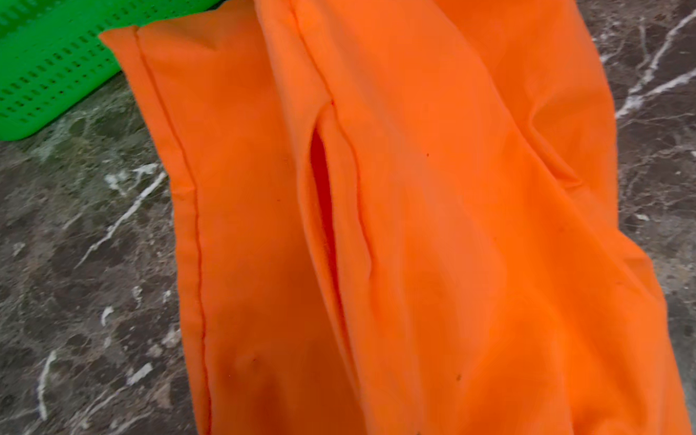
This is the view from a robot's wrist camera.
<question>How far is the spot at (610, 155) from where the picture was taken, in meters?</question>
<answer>0.201</answer>
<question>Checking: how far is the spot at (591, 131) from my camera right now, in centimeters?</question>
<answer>20.5</answer>
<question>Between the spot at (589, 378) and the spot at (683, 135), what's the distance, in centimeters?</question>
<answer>18.3</answer>
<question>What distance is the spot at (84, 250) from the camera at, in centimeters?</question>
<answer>29.7</answer>
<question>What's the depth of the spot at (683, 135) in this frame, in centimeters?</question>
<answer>22.0</answer>
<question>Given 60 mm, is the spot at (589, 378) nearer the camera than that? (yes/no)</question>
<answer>no</answer>
